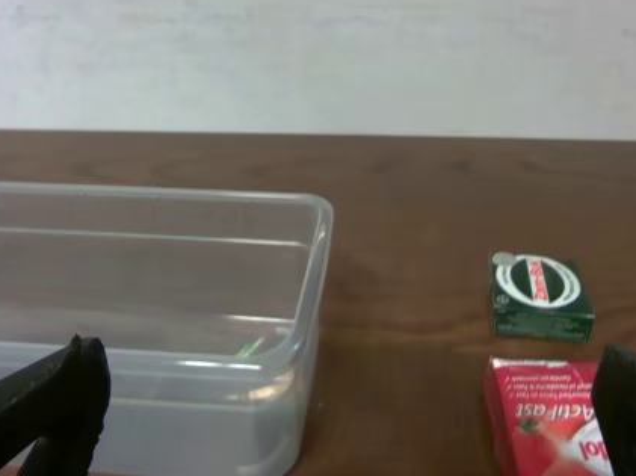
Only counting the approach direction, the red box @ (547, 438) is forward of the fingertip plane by 0.088 meters.
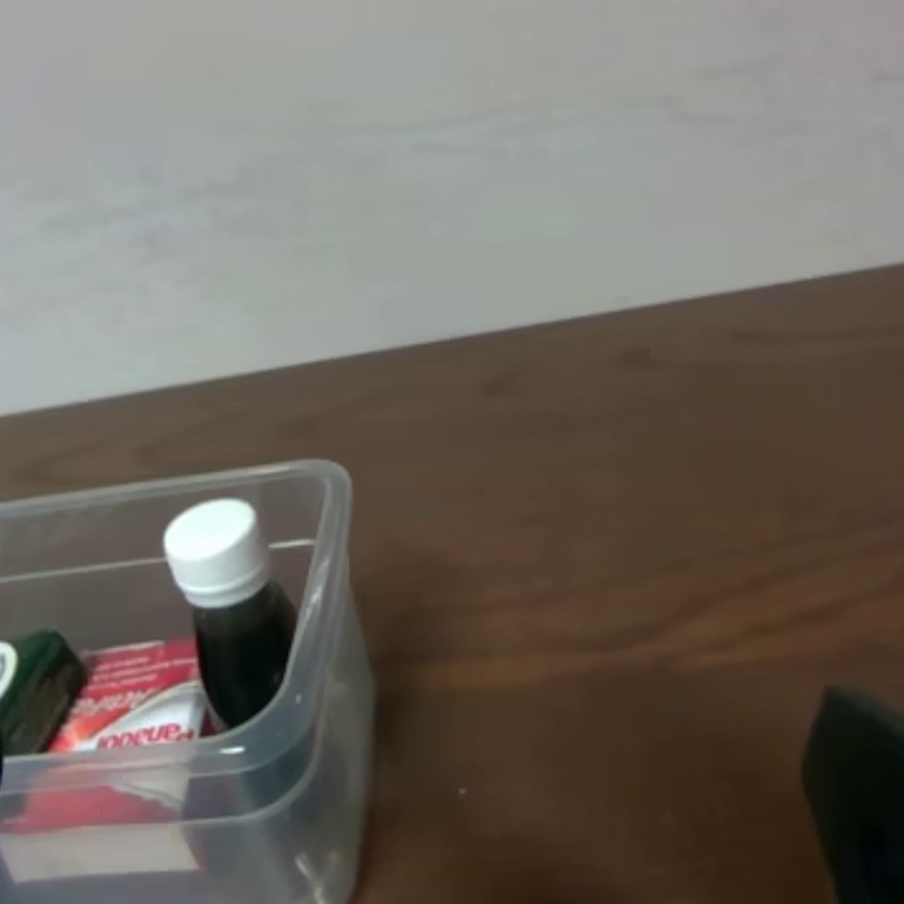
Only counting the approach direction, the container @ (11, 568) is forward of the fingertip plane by 0.203 meters.
